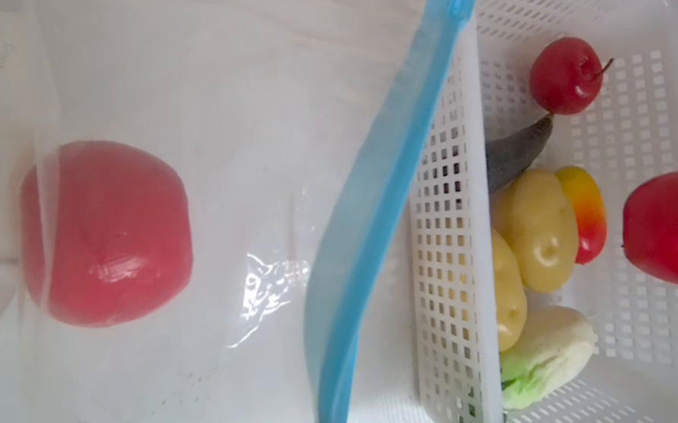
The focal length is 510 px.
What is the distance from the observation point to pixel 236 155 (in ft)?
1.040

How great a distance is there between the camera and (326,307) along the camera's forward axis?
0.332 feet

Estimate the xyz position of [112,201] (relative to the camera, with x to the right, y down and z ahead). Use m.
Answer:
(-0.101, -0.005, 0.223)

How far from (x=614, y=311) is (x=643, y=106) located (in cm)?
17.1

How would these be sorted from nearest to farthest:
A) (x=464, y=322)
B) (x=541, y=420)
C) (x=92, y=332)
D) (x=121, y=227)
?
(x=121, y=227) < (x=92, y=332) < (x=464, y=322) < (x=541, y=420)

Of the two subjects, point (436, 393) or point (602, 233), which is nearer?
point (436, 393)

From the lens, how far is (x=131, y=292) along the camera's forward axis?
0.229 m

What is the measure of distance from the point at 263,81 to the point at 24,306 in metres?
0.181

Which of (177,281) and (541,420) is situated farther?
(541,420)

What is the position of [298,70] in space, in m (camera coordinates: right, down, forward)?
(-0.029, -0.092, 0.343)

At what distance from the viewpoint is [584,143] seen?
0.476 meters

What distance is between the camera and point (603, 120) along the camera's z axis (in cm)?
46.3

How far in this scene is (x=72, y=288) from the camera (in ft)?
0.725

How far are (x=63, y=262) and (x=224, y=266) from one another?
0.105 metres

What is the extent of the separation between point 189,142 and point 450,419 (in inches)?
9.16

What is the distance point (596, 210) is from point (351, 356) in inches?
15.89

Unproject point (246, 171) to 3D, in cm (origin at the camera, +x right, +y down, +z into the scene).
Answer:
(-6.0, -2.5, 32.1)

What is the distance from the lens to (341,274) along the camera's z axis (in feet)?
0.343

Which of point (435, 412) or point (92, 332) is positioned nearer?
point (92, 332)

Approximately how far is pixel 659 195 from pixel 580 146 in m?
0.192

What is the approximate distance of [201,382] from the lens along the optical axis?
11.87 inches

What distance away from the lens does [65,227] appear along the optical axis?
0.221 meters

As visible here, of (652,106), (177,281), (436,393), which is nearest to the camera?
(177,281)
